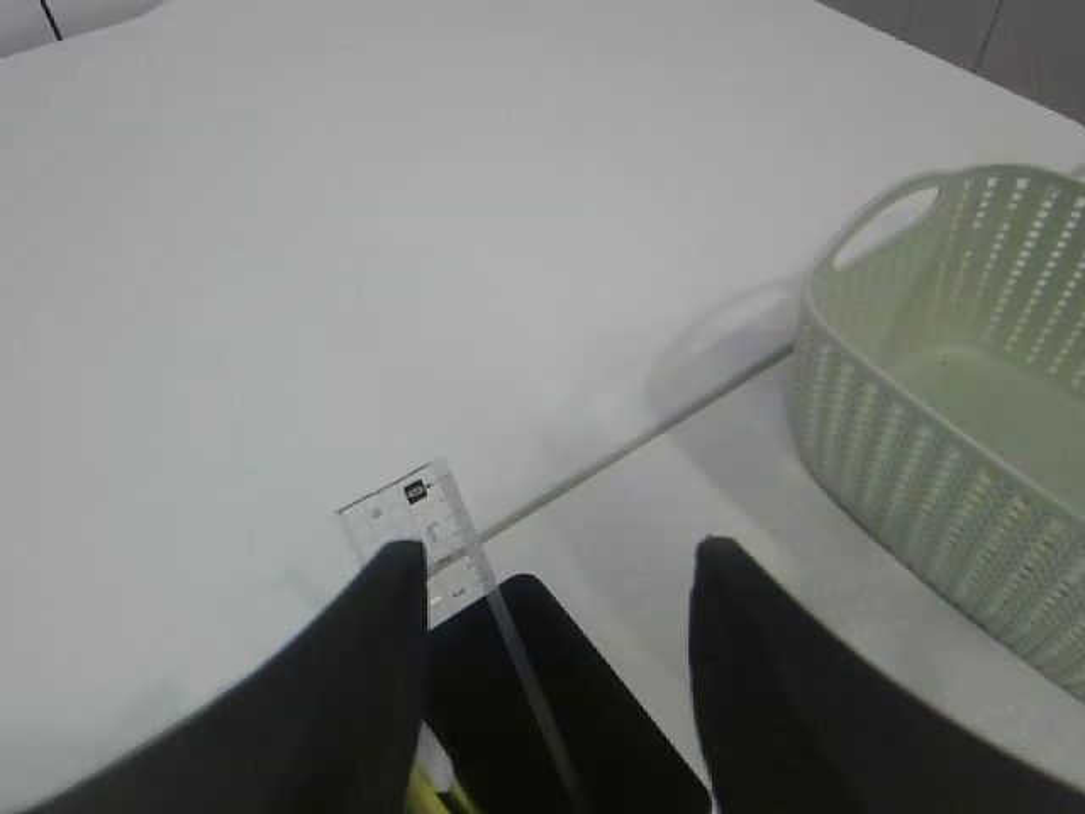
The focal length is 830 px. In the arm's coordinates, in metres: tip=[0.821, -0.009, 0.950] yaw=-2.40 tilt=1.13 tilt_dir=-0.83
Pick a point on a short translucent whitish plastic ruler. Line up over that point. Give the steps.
Short translucent whitish plastic ruler: pixel (419, 507)
Spot straight below the gripper: (553, 799)
Offset right in the picture ≈ -0.033 m
Offset up in the picture ≈ 0.057 m
Picture right, in the arm's axes = (cos(yaw), sin(yaw)) = (cos(-2.40), sin(-2.40)) = (-0.737, -0.675)
Picture up, in the arm's axes = (-sin(yaw), cos(yaw)) = (0.675, -0.737)
Move = offset right * picture right + offset up * picture up = -0.033 * (-0.737, -0.675) + 0.057 * (0.675, -0.737) = (0.063, -0.020) m
New position = tip + move = (0.821, -0.009) + (0.063, -0.020) = (0.884, -0.029) m
Length of the move = sqrt(0.063^2 + (-0.020)^2) = 0.066 m
Lined up to begin with (within 0.02 m)? 0.066 >= 0.02, so no
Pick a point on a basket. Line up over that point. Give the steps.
Basket: pixel (936, 390)
Spot straight below the gripper: (553, 799)
Offset right in the picture ≈ 0.178 m
Offset up in the picture ≈ 0.208 m
Picture right, in the arm's axes = (cos(yaw), sin(yaw)) = (cos(-2.40), sin(-2.40)) = (-0.737, -0.675)
Picture up, in the arm's axes = (-sin(yaw), cos(yaw)) = (0.675, -0.737)
Move = offset right * picture right + offset up * picture up = 0.178 * (-0.737, -0.675) + 0.208 * (0.675, -0.737) = (0.009, -0.273) m
New position = tip + move = (0.821, -0.009) + (0.009, -0.273) = (0.830, -0.282) m
Length of the move = sqrt(0.009^2 + (-0.273)^2) = 0.273 m
Lined up to begin with (within 0.02 m)? 0.273 >= 0.02, so no
